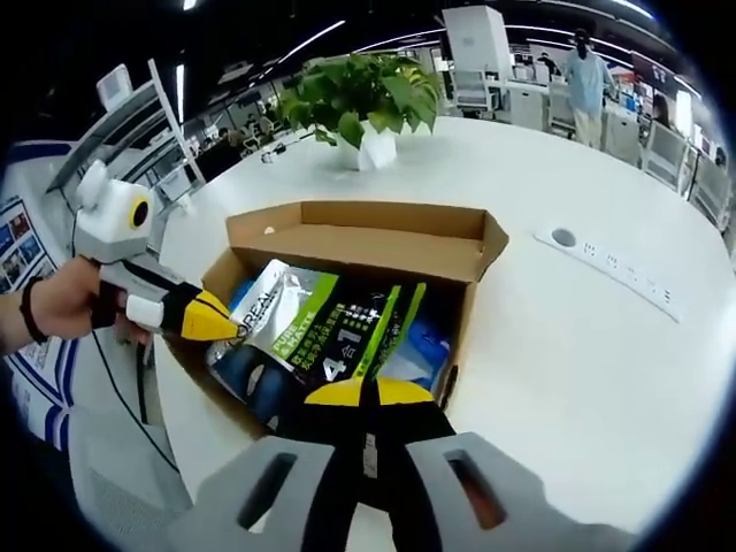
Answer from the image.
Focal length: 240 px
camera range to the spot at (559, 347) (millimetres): 178
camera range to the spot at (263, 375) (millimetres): 143
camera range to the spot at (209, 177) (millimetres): 1899
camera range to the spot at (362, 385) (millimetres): 101
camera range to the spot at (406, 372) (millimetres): 158
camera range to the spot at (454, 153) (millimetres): 519
